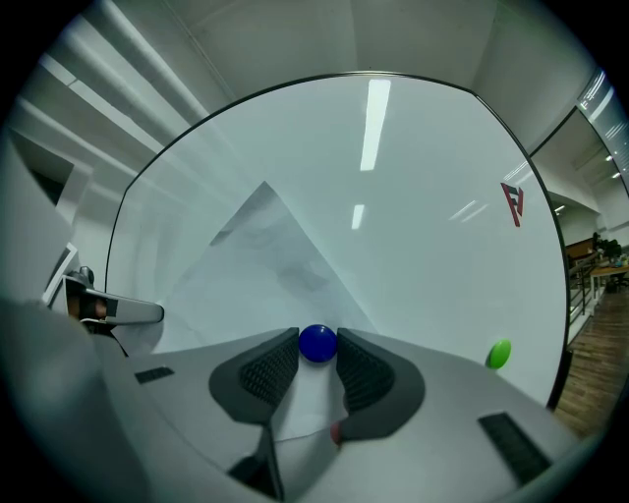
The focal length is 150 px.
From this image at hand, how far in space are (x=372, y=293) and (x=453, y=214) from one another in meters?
0.105

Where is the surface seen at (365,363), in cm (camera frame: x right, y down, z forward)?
(2.5, 5.9, 6.5)

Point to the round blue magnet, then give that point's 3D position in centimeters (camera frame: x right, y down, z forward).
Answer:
(316,343), at (0.0, 7.0, 10.4)

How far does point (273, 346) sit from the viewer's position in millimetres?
73

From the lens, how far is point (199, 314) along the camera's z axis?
0.127 meters

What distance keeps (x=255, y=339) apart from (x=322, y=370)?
0.199 ft

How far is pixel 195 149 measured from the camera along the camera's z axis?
20.2cm

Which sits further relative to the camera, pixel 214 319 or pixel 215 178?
pixel 215 178

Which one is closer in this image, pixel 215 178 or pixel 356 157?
pixel 356 157

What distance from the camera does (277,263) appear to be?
123 millimetres

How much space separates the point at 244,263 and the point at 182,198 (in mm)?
171

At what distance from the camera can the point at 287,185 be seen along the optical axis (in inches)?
5.47

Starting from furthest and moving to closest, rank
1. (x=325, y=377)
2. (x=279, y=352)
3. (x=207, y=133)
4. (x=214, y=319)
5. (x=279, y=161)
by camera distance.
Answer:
1. (x=207, y=133)
2. (x=279, y=161)
3. (x=214, y=319)
4. (x=325, y=377)
5. (x=279, y=352)

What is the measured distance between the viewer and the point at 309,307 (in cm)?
11.1

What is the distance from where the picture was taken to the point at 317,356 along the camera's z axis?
0.102 m

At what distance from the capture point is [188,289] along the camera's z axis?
13.6 cm

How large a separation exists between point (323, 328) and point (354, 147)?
0.579ft

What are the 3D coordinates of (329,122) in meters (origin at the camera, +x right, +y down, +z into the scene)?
(0.016, -0.164, 0.152)
